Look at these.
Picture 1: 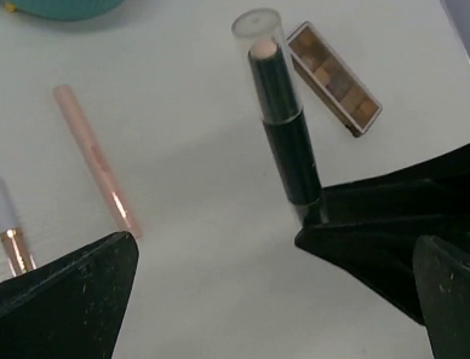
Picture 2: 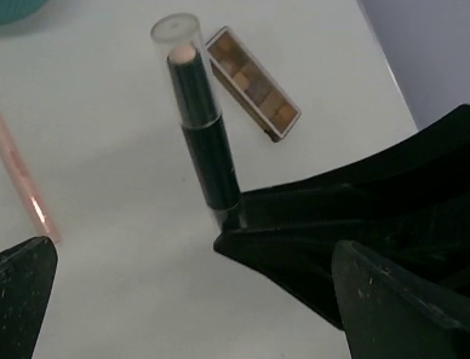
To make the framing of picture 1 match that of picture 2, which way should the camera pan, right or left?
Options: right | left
right
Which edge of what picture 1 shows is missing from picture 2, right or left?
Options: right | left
left
